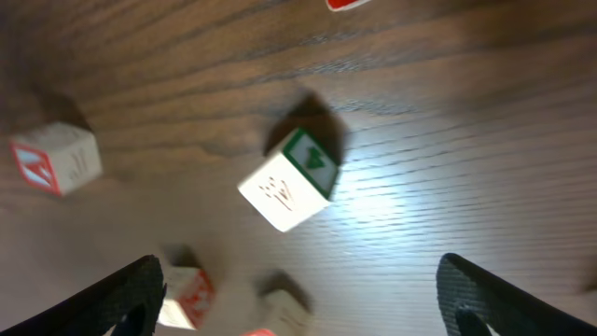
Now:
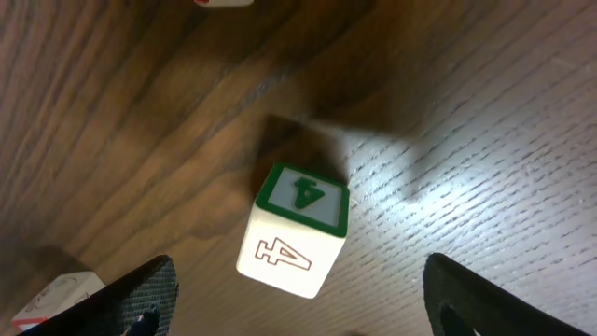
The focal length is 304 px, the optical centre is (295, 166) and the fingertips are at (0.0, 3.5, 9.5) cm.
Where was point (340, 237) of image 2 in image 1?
[326, 200]
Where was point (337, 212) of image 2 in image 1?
[329, 182]
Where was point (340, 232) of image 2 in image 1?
[327, 197]
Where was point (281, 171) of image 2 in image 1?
[301, 135]
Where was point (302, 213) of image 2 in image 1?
[308, 172]
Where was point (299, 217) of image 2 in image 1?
[306, 174]
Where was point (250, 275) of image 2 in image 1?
[247, 198]
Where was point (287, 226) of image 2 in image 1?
[296, 176]
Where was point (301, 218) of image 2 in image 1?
[307, 175]
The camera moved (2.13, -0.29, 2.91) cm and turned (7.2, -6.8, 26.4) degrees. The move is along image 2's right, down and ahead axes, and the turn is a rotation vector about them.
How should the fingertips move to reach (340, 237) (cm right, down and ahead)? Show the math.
Same point in image 1: (326, 200)
Lens distortion: small
Without the rotation = (326, 200) rotated by (-7.2, 6.8, -26.4) degrees = (384, 213)
Shift in x = 384 − 340 = 44 px
Pixels from centre = 384 − 295 = 89 px
Depth = (focal length × move right − pixels from centre × move ahead) ÷ shift = (304 × 2.13 − 89 × 2.91) ÷ 44 = (647.52 − 258.99) ÷ 44 = 388.53 ÷ 44 = 8.8 cm
Right of the camera = (x − centre x) × depth ÷ focal length = (340 − 295) × 8.8 ÷ 304 = 1.3 cm
Down from the camera = (y − centre y) × depth ÷ focal length = (237 − 166) × 8.8 ÷ 304 = 2.1 cm
Offset = (right, down, depth) − fingertips = (1.3, 2.1, 8.8) − (0.0, 3.5, 9.5) = (1.3, -1.4, -0.7) cm
Would the fingertips close on that exact spot? maybe
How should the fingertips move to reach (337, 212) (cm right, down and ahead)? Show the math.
Same point in image 1: (329, 182)
Lens distortion: small
Without the rotation = (329, 182) rotated by (-7.2, 6.8, -26.4) degrees = (378, 194)
Shift in x = 378 − 337 = 41 px
Pixels from centre = 378 − 295 = 83 px
Depth = (focal length × move right − pixels from centre × move ahead) ÷ shift = (304 × 2.13 − 83 × 2.91) ÷ 41 = (647.52 − 241.53) ÷ 41 = 405.99 ÷ 41 = 9.9 cm
Right of the camera = (x − centre x) × depth ÷ focal length = (337 − 295) × 9.9 ÷ 304 = 1.4 cm
Down from the camera = (y − centre y) × depth ÷ focal length = (212 − 166) × 9.9 ÷ 304 = 1.5 cm
Offset = (right, down, depth) − fingertips = (1.4, 1.5, 9.9) − (0.0, 3.5, 9.5) = (1.4, -2.0, 0.4) cm
Would the fingertips close on that exact spot? maybe
